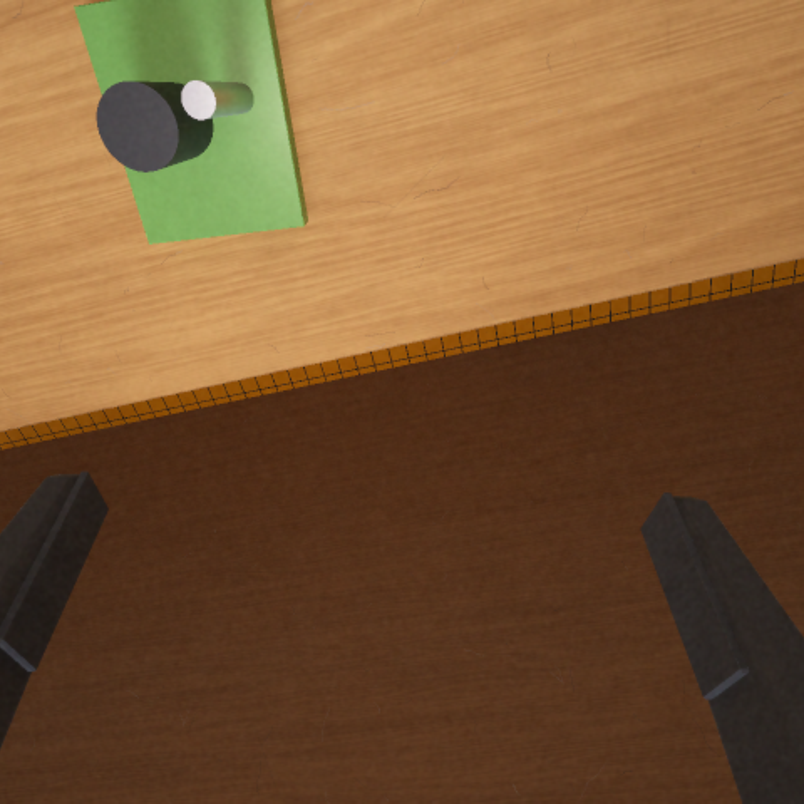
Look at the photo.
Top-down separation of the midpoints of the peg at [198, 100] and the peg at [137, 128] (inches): 1.4
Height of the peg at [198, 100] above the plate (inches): 2.7
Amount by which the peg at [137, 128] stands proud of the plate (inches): 2.1
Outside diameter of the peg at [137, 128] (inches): 1.4
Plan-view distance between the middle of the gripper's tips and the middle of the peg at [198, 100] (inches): 4.0
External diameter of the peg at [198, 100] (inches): 0.6
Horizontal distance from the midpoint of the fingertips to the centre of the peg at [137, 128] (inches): 4.9
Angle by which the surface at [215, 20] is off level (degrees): 0
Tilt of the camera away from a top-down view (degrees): 30
